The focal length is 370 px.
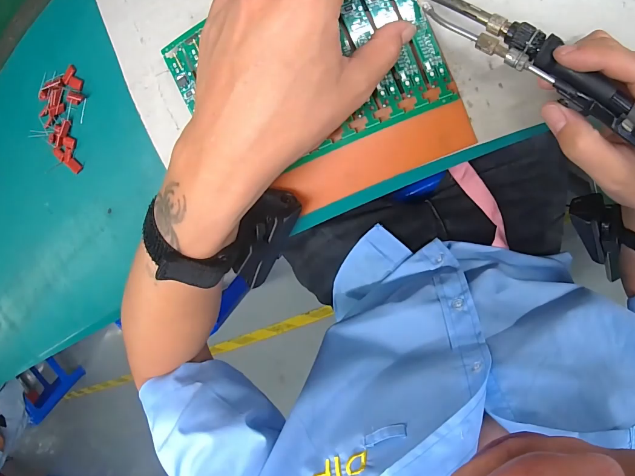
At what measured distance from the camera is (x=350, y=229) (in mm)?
481

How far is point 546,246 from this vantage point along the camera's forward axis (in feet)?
1.476

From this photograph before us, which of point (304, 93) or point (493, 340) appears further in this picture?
point (493, 340)

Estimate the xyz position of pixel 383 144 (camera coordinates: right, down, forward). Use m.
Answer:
(0.043, -0.063, 0.240)

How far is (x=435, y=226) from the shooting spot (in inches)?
18.08

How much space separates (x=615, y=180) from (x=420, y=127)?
12.9 cm

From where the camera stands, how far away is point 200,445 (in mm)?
237

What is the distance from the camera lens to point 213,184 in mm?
173

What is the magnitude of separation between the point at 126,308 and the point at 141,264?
0.188 ft

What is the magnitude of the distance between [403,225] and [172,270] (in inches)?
13.18

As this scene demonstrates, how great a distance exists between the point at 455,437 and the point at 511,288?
0.204 metres

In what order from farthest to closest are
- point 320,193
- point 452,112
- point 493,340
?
1. point 493,340
2. point 320,193
3. point 452,112

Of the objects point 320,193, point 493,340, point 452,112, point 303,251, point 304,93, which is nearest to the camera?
point 304,93

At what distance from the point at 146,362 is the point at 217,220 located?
0.540ft

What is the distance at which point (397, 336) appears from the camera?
14.08 inches

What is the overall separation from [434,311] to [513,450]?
287 millimetres

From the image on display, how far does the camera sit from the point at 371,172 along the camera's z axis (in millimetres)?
249

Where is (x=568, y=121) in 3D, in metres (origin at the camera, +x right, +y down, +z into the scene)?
(0.129, -0.064, 0.157)

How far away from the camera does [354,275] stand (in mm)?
487

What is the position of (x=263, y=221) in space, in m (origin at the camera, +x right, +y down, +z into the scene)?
(-0.035, -0.011, 0.237)

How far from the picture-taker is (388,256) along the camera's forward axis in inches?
18.22
